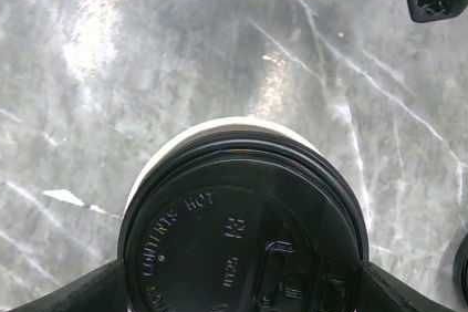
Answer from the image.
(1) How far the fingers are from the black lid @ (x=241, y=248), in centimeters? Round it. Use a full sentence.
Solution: Distance from the claw tips to the black lid @ (x=241, y=248) is estimated at 1 cm.
